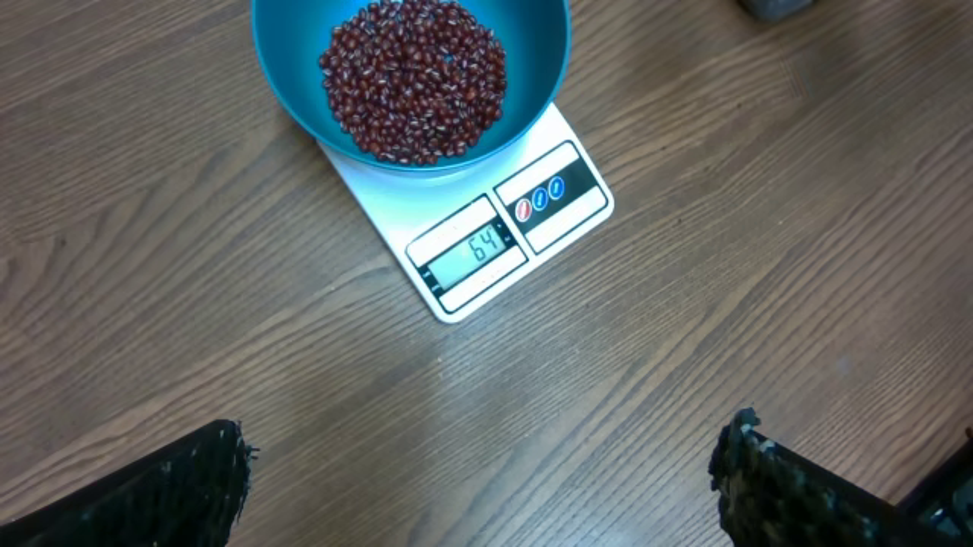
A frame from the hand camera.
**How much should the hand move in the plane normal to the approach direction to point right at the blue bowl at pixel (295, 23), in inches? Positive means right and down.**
-4.4, -3.1

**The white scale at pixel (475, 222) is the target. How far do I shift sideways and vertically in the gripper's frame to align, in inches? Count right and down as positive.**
-0.4, 1.7

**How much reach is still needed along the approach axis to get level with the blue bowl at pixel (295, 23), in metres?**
0.247

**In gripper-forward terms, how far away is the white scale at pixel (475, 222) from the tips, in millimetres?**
245

